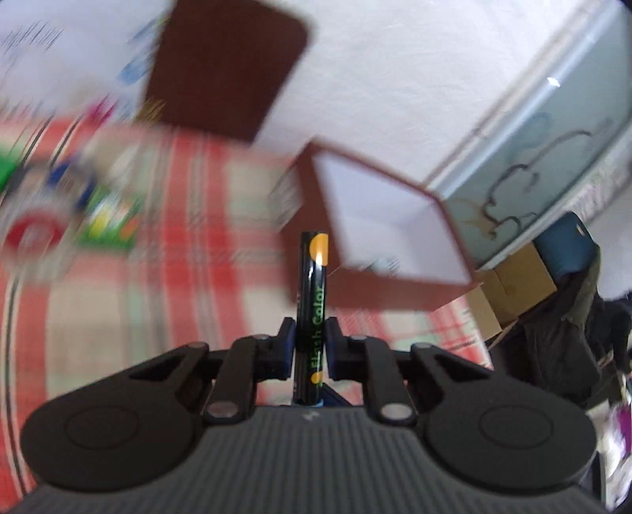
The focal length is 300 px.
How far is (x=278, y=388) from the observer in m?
0.263

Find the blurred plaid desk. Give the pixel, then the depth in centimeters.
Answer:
[166,277], 26.9 centimeters

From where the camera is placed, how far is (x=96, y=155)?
0.867 ft

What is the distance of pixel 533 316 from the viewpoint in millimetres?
1255

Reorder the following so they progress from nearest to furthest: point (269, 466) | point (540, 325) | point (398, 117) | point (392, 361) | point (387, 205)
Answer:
point (269, 466), point (392, 361), point (387, 205), point (398, 117), point (540, 325)

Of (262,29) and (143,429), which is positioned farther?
(262,29)

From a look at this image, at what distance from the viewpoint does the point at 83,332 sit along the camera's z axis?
0.192 metres

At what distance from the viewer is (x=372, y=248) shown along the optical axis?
479mm

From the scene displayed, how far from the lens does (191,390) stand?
74mm

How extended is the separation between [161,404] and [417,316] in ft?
1.487

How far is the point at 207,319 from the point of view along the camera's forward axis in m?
0.269

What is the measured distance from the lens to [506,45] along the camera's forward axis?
1.340 ft

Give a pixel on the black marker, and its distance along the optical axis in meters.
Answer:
[313, 301], 0.131 meters

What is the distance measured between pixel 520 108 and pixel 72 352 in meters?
0.938

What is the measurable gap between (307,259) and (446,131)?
25.92 inches

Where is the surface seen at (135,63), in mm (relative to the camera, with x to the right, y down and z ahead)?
(-244, -270, 298)

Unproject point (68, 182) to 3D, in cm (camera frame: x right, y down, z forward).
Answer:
(-25.1, -7.7, 22.5)

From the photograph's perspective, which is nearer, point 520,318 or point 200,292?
point 200,292

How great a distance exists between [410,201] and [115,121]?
1.669 ft
